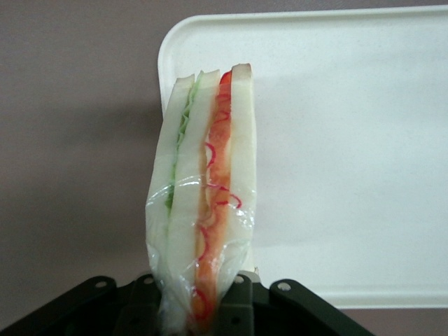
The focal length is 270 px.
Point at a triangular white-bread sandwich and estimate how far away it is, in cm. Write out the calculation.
Location: (201, 201)
Endpoints: (148, 199), (255, 199)
Apparent size = 255 - 148 = 107 px
Physical size ~ 4.8 cm
Depth = focal length * physical size / apparent size = 270 * 4.8 / 107 = 12.1 cm
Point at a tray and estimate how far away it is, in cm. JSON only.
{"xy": [352, 82], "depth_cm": 21.4}
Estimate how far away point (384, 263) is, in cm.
26.8
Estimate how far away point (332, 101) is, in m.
0.219
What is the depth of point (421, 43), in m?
0.205
